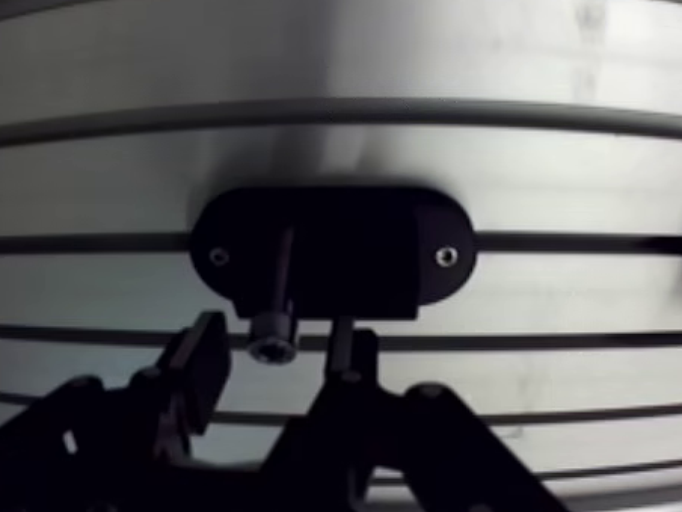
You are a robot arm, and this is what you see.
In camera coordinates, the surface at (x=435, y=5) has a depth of 165 mm.
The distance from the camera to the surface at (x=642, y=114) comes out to 183 mm.
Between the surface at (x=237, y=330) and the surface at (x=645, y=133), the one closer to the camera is the surface at (x=645, y=133).
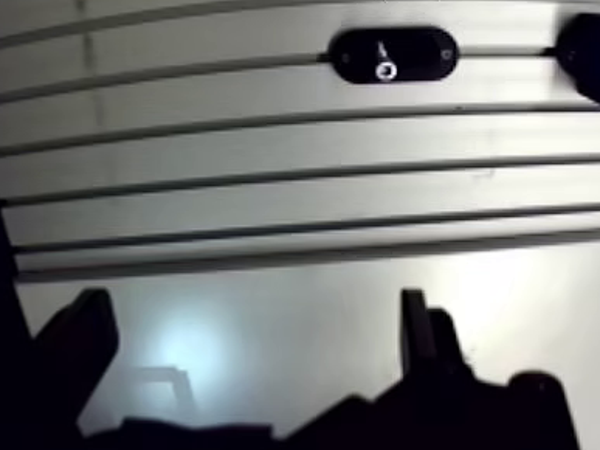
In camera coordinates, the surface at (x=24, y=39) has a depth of 472 mm.
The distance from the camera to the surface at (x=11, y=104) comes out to 490 mm.
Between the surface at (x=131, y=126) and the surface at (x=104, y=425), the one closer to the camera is the surface at (x=131, y=126).
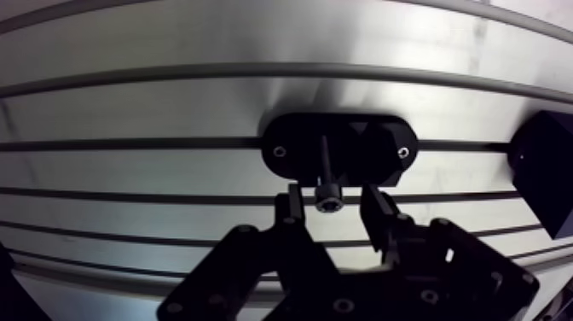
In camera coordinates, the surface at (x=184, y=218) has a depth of 254 mm.
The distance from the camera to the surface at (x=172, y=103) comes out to 196 mm.
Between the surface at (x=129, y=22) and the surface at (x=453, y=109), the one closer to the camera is the surface at (x=129, y=22).
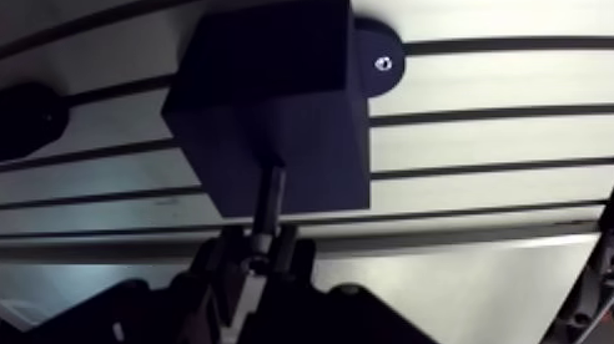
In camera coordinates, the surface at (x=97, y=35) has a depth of 238 mm.
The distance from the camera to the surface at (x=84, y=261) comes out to 429 mm.
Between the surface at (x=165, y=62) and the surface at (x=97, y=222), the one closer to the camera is the surface at (x=165, y=62).
